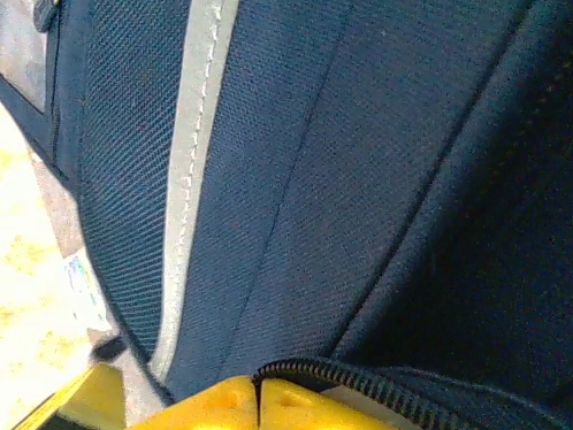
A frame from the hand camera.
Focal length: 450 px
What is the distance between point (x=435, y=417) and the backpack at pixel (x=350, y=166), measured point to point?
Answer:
4.4 cm
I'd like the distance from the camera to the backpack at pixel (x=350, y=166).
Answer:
8.5 cm
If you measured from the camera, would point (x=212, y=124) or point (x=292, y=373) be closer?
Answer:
point (x=292, y=373)
